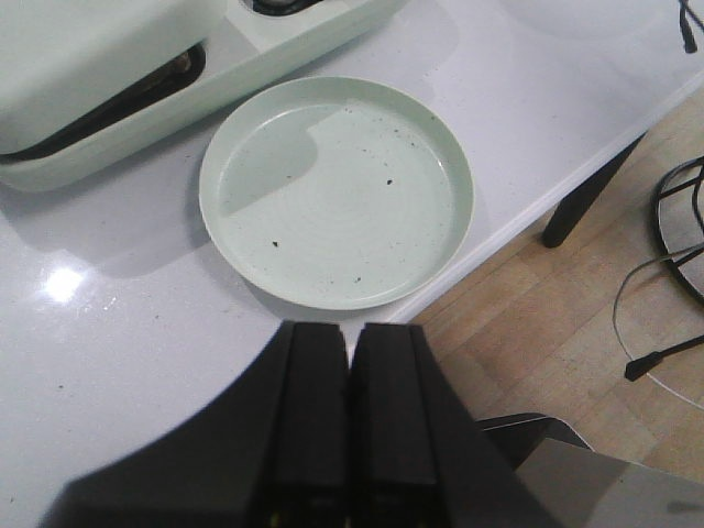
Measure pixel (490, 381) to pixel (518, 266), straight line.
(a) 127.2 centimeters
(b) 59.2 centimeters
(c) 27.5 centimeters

c

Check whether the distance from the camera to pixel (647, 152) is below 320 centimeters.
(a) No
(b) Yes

b

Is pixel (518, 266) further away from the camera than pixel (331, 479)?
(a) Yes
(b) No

a

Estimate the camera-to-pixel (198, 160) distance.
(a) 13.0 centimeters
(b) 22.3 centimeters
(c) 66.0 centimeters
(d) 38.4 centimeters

d

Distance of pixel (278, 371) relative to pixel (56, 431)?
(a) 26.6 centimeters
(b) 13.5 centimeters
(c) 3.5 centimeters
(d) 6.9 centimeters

a

